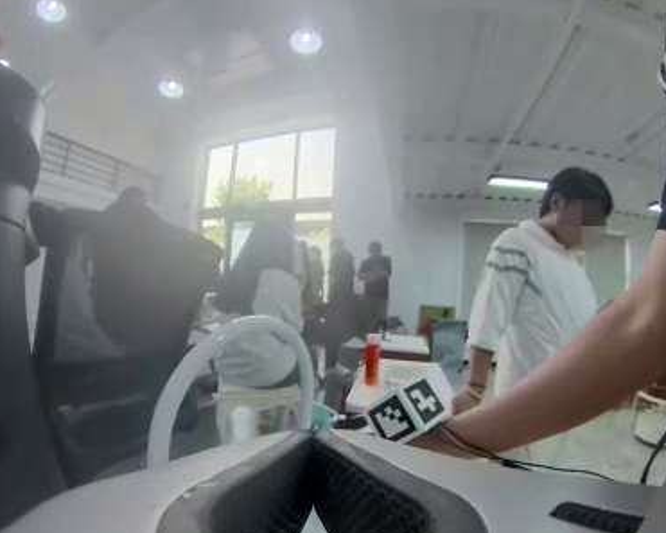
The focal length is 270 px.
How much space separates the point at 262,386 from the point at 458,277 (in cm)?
402.7

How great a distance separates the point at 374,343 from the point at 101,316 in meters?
0.94

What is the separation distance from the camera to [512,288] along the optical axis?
0.82 m

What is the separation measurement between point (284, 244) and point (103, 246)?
0.85 metres

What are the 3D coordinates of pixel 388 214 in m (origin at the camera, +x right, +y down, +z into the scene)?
(0.911, -0.856, 4.438)

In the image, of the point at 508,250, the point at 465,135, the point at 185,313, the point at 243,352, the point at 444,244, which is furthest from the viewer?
the point at 444,244

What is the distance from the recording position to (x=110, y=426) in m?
0.47

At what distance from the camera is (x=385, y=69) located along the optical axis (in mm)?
1691

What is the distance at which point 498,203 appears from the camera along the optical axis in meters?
4.30

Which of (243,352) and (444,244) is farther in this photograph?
(444,244)

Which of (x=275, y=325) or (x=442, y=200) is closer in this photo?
(x=275, y=325)

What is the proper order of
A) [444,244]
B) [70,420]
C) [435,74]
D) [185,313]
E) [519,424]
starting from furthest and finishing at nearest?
[444,244]
[435,74]
[185,313]
[70,420]
[519,424]

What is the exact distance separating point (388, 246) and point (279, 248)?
3.39 meters

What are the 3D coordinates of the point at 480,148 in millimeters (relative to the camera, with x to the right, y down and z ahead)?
(1733, -1408, 2952)

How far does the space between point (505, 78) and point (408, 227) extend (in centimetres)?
270.0

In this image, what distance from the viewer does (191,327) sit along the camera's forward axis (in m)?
0.76

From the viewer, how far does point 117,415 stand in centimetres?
50.4

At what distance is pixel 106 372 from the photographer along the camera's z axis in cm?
49.6

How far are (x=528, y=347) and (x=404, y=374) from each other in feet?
2.03

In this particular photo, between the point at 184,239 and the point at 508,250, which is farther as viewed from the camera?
the point at 508,250

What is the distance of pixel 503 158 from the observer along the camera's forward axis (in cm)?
306.2

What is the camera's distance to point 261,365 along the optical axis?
101.1cm

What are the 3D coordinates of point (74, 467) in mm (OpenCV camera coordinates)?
(-532, 409, 322)
